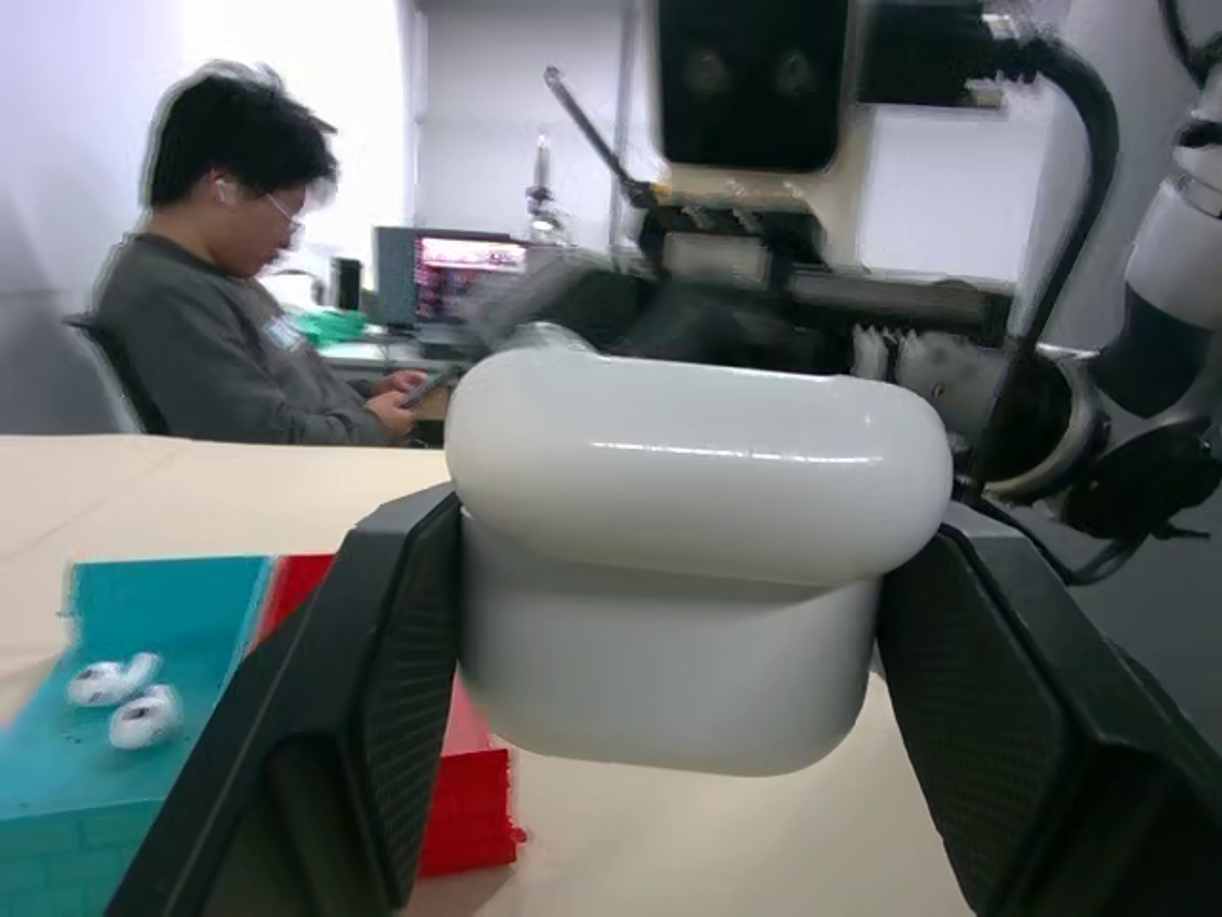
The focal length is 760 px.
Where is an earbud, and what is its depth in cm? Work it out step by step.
Pixel: (142, 725)
Edges: (130, 701), (158, 742)
Apparent size = √((158 − 130)² + (742 − 701)²) = 50 px
True size ≈ 1.8 cm
Depth = focal length × true size ÷ apparent size = 760 × 1.8 ÷ 50 = 27.4 cm
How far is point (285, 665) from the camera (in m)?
0.064
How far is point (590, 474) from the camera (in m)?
0.072
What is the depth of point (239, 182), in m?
0.974
